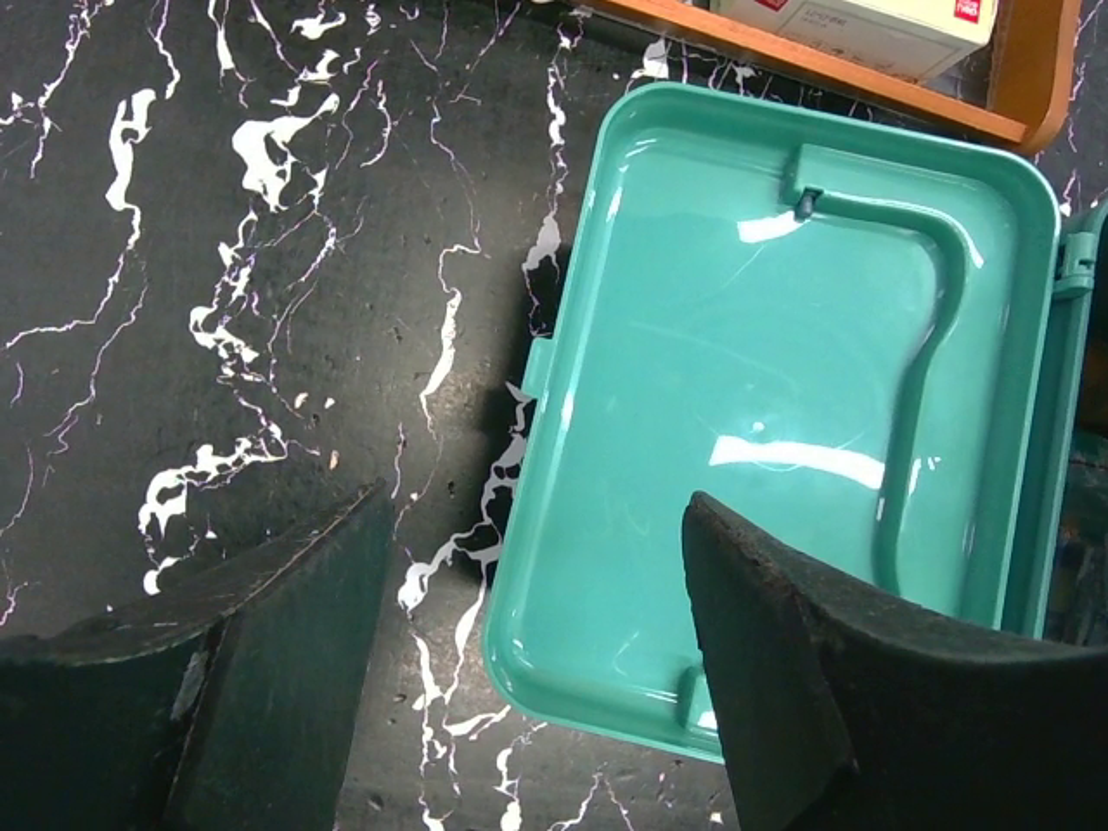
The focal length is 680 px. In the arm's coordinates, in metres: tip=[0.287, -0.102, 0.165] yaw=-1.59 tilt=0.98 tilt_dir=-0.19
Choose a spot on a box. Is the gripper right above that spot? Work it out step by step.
Box: at (906, 38)
Going straight down, the gripper lands at: (457, 493)
Offset right in the image: about 0.193 m
Offset up in the image: about 0.203 m
Image right, in the arm's axes = (cos(yaw), sin(yaw)) = (cos(-1.59), sin(-1.59)) = (-0.019, -1.000)
Image up, in the arm's axes = (-sin(yaw), cos(yaw)) = (1.000, -0.019)
Move = offset right * image right + offset up * image up = 0.193 * (-0.019, -1.000) + 0.203 * (1.000, -0.019) = (0.199, -0.197) m
New position = tip + move = (0.287, -0.102) + (0.199, -0.197) = (0.486, -0.299) m
Distance to move = sqrt(0.199^2 + (-0.197)^2) = 0.280 m
Lined up (within 0.02 m)? 0.280 >= 0.02, so no
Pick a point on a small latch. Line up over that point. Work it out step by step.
Small latch: at (1075, 269)
Going straight down, the gripper lands at: (457, 493)
Offset right in the image: about 0.184 m
Offset up in the image: about 0.073 m
Image right, in the arm's axes = (cos(yaw), sin(yaw)) = (cos(-1.59), sin(-1.59)) = (-0.019, -1.000)
Image up, in the arm's axes = (-sin(yaw), cos(yaw)) = (1.000, -0.019)
Move = offset right * image right + offset up * image up = 0.184 * (-0.019, -1.000) + 0.073 * (1.000, -0.019) = (0.070, -0.185) m
New position = tip + move = (0.287, -0.102) + (0.070, -0.185) = (0.357, -0.287) m
Distance to move = sqrt(0.070^2 + (-0.185)^2) = 0.198 m
Already lined up (within 0.02 m)? 0.198 >= 0.02, so no
